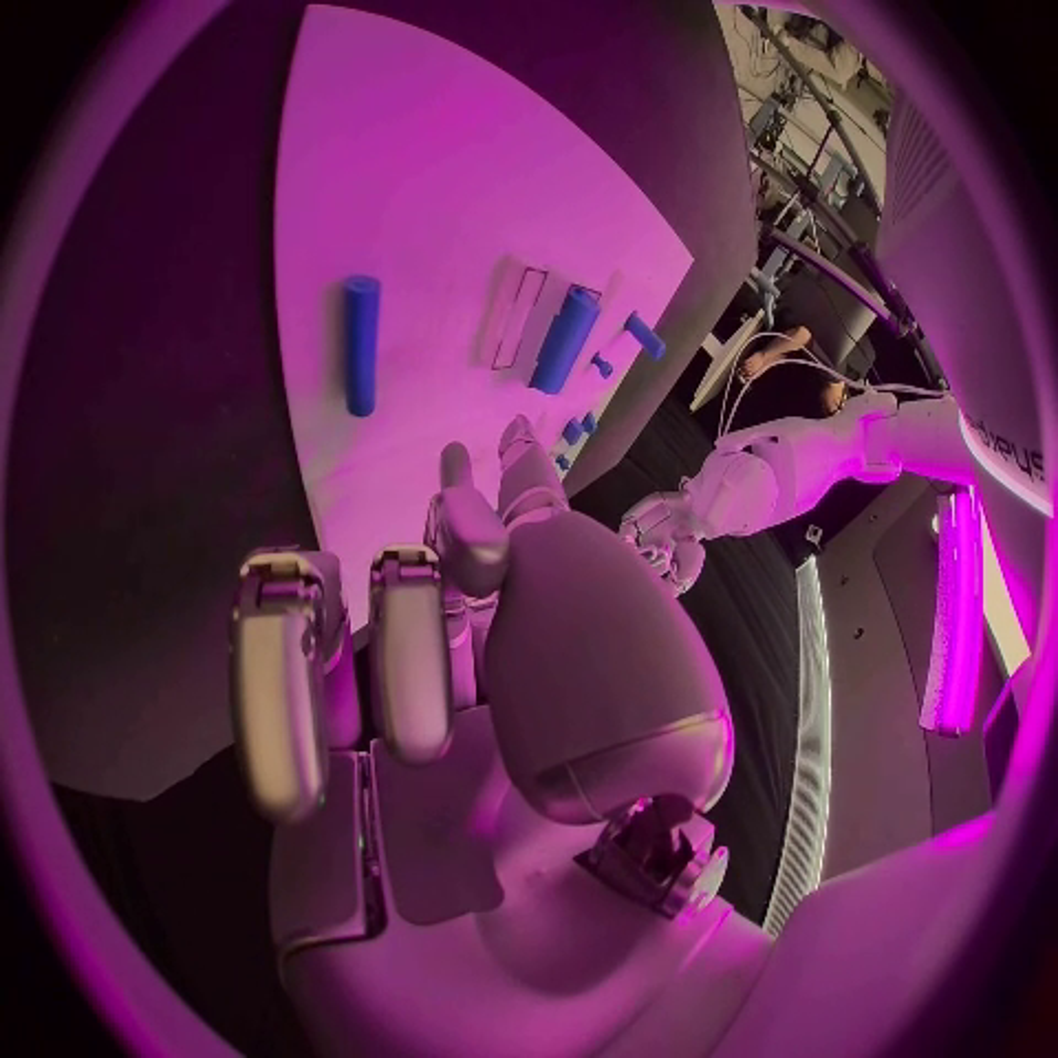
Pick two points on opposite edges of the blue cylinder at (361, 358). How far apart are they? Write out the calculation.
Physical span ≈ 5.0 cm
Endpoints: (361, 276), (361, 415)
Span in pixels = 415 − 276 = 139 px
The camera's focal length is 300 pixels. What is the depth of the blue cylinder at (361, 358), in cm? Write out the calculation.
Distance from the camera = focal length × physical span ÷ span in pixels = 300 × 5.0 ÷ 139 = 10.8 cm
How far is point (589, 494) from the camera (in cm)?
119.4
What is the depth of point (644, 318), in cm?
28.4
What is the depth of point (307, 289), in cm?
8.0
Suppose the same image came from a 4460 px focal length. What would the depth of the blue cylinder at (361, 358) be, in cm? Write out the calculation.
Distance from the camera = focal length × physical span ÷ span in pixels = 4460 × 5.0 ÷ 139 = 160.4 cm
